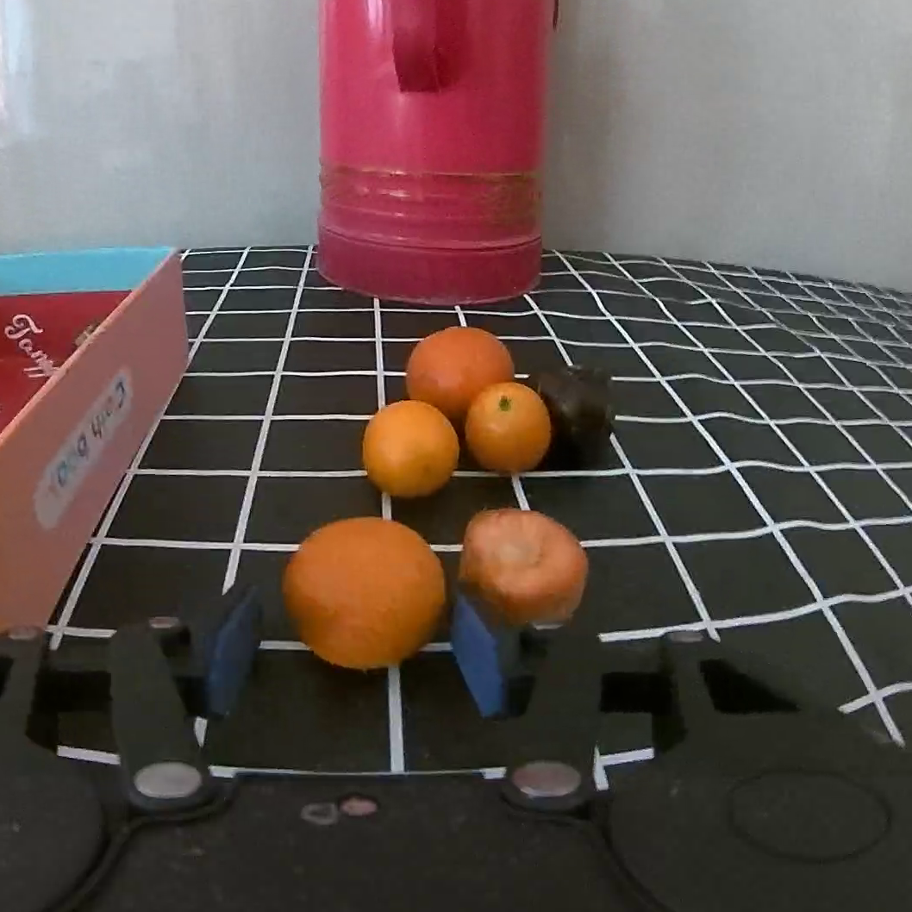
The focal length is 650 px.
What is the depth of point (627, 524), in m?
0.204
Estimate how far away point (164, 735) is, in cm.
6.7
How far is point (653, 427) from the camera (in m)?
0.257
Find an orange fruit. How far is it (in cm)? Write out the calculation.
Location: (364, 589)
Edge pixels: (285, 606), (443, 580)
Size in pixels = √((443 - 285)² + (606 - 580)²) = 160 px
Real size ≈ 3.7 cm
Depth = focal length · real size / size in pixels = 650 · 3.7 / 160 = 15.0 cm
